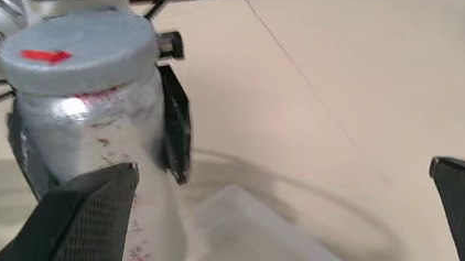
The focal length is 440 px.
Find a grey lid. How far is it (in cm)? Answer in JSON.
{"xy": [107, 50], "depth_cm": 13.9}
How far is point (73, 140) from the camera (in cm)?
14.0
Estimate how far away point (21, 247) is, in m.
0.06
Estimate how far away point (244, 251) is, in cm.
32.4
